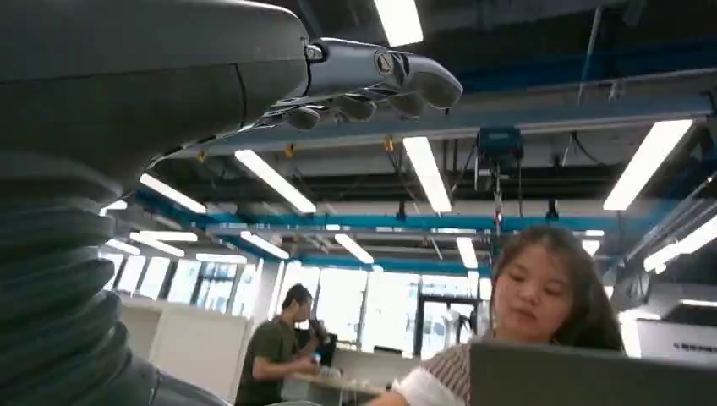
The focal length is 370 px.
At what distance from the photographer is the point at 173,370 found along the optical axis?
57.4 centimetres

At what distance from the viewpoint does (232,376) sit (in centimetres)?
67.5
